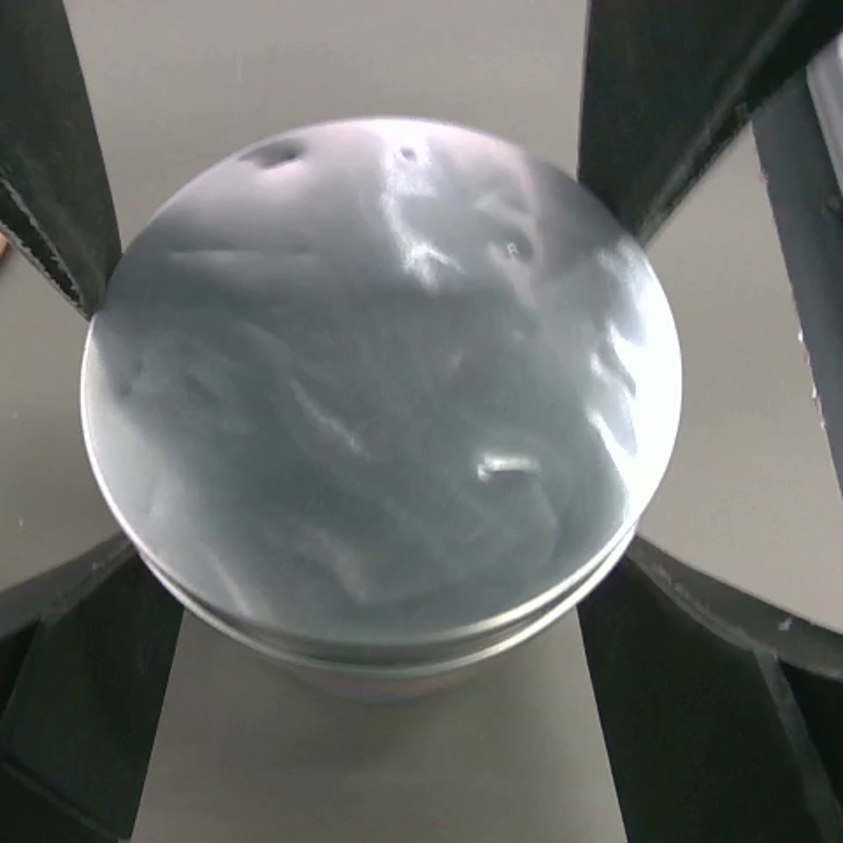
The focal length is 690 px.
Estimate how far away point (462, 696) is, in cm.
17.0
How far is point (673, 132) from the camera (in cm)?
8.7
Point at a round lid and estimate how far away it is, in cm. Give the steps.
Location: (383, 376)
Edge pixels: (83, 386), (678, 386)
Apparent size = 678 - 83 = 595 px
True size ≈ 7.7 cm
Depth = focal length * true size / apparent size = 690 * 7.7 / 595 = 8.9 cm
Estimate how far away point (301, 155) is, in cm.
10.1
